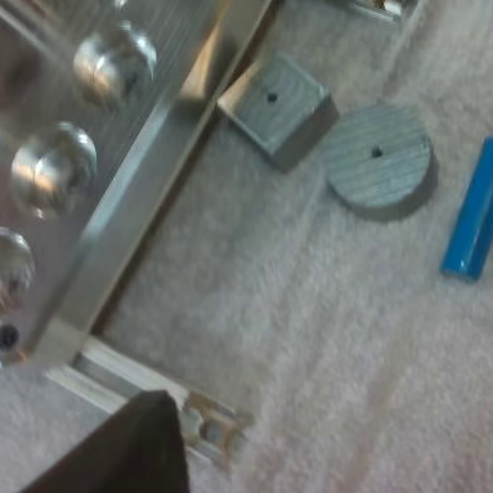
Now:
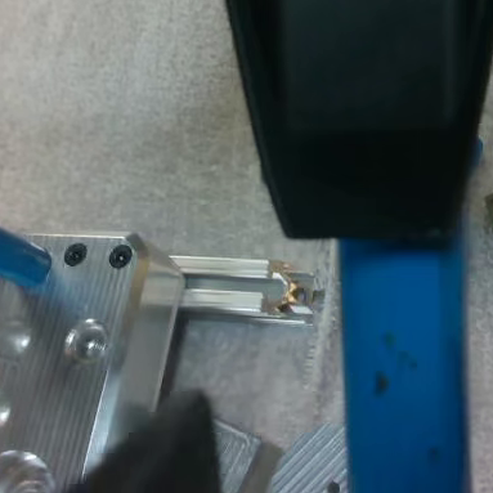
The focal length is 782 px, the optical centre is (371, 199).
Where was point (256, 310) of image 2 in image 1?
out of view
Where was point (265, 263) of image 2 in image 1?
out of view
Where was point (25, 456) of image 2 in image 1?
[136, 35]
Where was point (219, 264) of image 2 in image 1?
out of view
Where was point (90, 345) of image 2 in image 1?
out of view
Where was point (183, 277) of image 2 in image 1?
out of view
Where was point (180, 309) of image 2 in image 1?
out of view
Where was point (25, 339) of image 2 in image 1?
out of view
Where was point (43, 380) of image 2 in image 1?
out of view
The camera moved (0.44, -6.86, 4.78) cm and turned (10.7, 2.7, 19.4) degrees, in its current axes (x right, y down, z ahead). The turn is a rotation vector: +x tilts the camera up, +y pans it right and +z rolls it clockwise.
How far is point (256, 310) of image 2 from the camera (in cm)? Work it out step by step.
In image 1: out of view, so can't triangulate
Estimated depth ≈ 34.6 cm
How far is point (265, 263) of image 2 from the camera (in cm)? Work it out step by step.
In image 1: out of view, so can't triangulate
Estimated depth ≈ 35.3 cm
